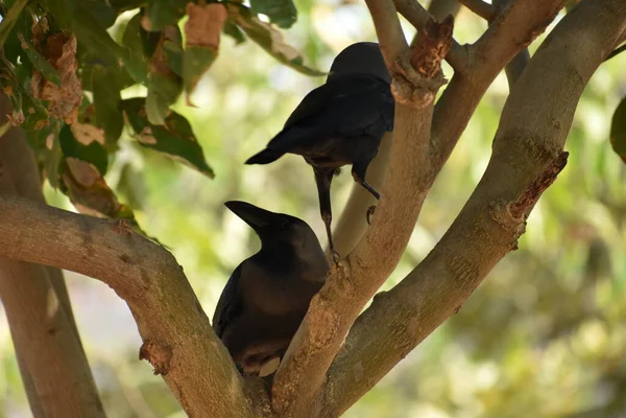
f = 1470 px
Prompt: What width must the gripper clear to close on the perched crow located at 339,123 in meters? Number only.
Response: 0.11

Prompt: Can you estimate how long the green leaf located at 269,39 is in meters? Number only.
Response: 0.13

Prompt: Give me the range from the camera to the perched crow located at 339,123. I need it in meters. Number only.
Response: 1.78

